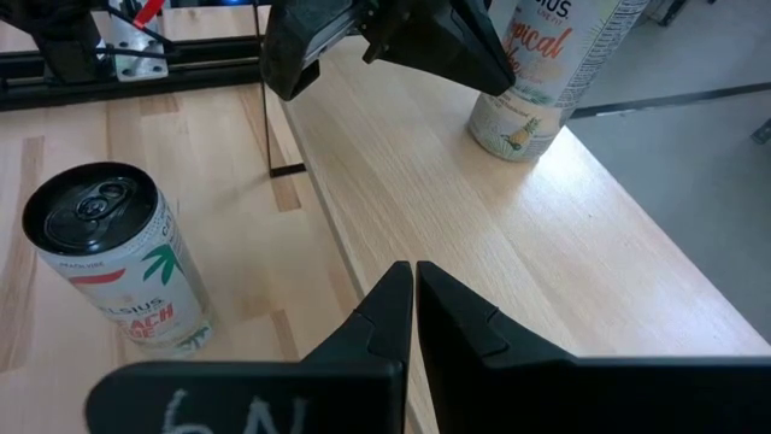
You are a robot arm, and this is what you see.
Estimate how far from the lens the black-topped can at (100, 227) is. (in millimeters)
178 millimeters
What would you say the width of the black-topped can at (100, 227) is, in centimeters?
5.6 centimeters
